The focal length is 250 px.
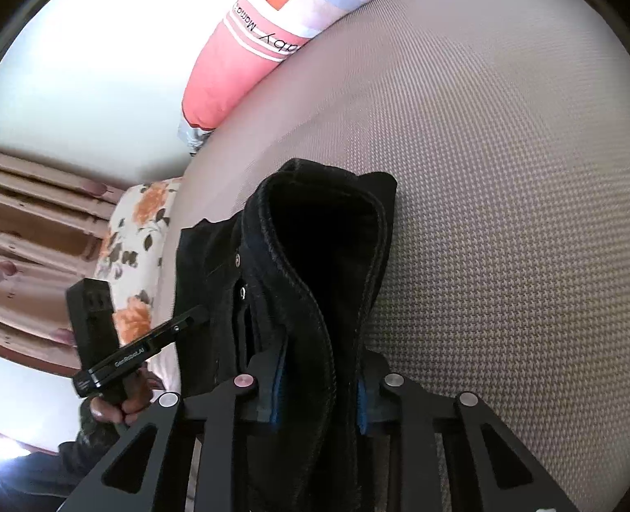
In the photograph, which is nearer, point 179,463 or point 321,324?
point 179,463

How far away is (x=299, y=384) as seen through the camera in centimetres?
8.8

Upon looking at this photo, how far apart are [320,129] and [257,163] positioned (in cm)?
11.0

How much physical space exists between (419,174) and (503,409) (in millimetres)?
124

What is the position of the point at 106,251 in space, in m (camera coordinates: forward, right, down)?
(0.693, -0.763, -0.027)

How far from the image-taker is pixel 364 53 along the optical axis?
7.81 inches

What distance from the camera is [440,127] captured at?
122 mm

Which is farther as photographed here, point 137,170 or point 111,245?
point 137,170

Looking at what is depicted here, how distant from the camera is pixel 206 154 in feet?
1.79

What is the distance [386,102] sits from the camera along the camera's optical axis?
160mm

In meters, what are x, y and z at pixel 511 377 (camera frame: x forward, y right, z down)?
(0.069, 0.079, 0.047)

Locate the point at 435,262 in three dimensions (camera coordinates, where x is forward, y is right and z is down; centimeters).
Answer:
(11.0, 5.7, 0.3)

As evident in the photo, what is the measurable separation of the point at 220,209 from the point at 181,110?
435 millimetres

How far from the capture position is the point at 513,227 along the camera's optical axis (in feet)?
0.28

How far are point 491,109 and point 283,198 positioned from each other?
12.8 centimetres

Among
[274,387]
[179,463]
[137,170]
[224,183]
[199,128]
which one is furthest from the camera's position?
[137,170]

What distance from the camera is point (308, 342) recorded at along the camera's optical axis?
0.09 meters

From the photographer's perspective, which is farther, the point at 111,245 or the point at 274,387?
the point at 111,245

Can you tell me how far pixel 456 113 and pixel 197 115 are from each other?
602 mm

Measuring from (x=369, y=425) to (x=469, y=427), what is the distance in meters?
0.03

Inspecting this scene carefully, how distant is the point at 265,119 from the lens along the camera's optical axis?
0.32m

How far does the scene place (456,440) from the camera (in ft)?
0.17

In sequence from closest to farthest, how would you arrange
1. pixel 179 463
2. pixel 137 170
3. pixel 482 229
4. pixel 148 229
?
pixel 179 463
pixel 482 229
pixel 148 229
pixel 137 170
